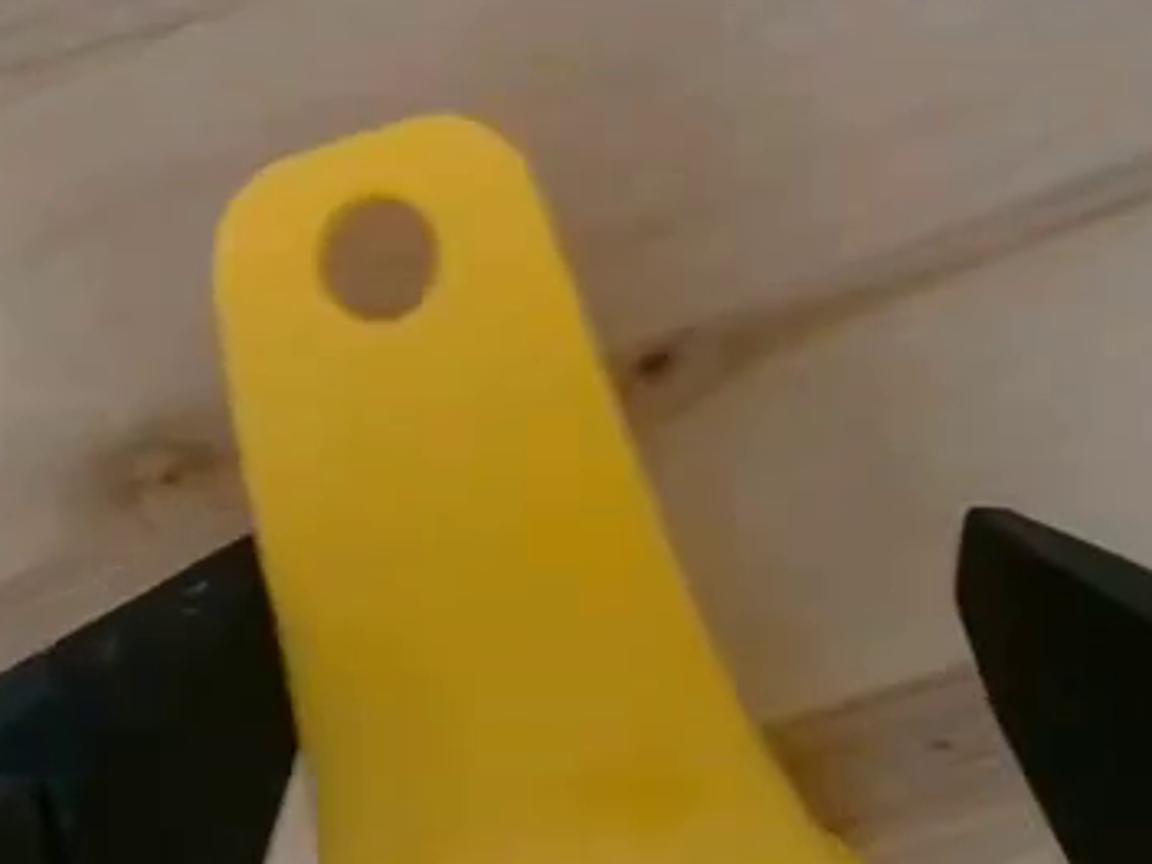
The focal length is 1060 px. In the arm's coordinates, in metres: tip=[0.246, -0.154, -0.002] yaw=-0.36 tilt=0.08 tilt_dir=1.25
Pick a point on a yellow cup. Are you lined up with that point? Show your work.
Yellow cup: pixel (459, 567)
Where the gripper would land: (633, 565)
Offset right in the picture: about -0.016 m
Offset up in the picture: about 0.009 m
Picture right, in the arm's axes = (cos(yaw), sin(yaw)) = (cos(-0.36), sin(-0.36)) = (0.936, -0.352)
Picture up, in the arm's axes = (-sin(yaw), cos(yaw)) = (0.352, 0.936)
Move = offset right * picture right + offset up * picture up = -0.016 * (0.936, -0.352) + 0.009 * (0.352, 0.936) = (-0.012, 0.014) m
New position = tip + move = (0.246, -0.154) + (-0.012, 0.014) = (0.234, -0.140) m
Length of the move = sqrt((-0.012)^2 + 0.014^2) = 0.018 m
Lined up (within 0.02 m)? 0.018 < 0.02, so yes
